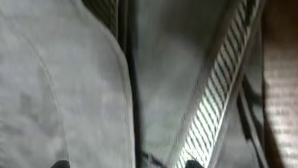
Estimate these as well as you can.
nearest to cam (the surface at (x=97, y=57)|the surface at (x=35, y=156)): the surface at (x=97, y=57)
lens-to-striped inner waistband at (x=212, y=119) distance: 12.4 centimetres
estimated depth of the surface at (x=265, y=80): 12.4 centimetres
